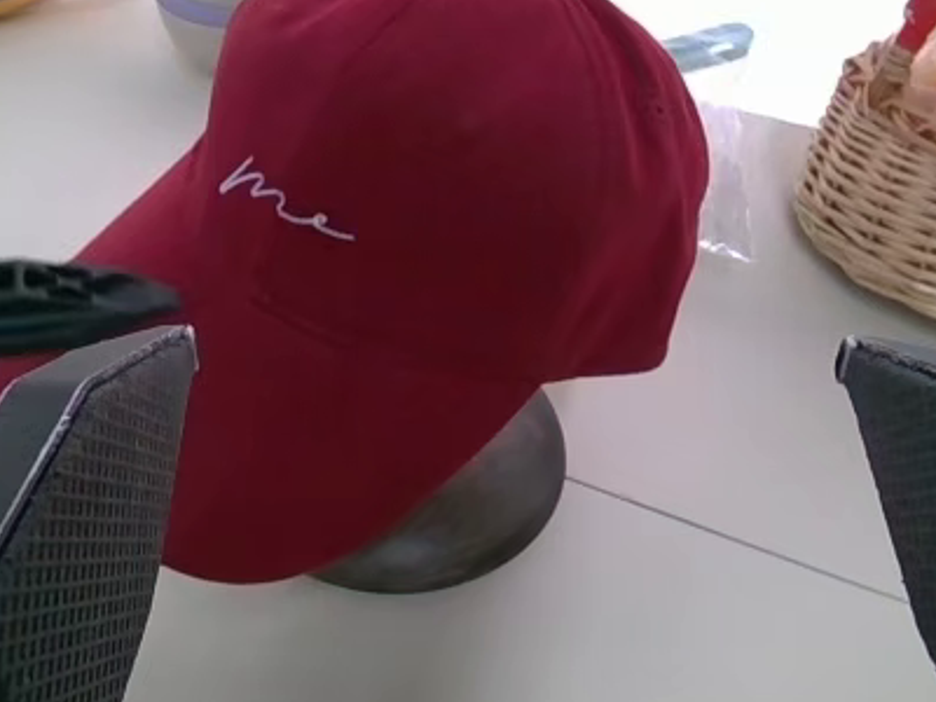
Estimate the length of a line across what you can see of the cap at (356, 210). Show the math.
True span: about 14.4 cm
Edge pixels: (235, 15), (495, 435)
Apparent span = sqrt((495 - 235)^2 + (435 - 15)^2) = 494 px
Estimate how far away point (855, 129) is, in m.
0.48
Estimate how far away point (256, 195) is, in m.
0.25
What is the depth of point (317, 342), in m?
0.25
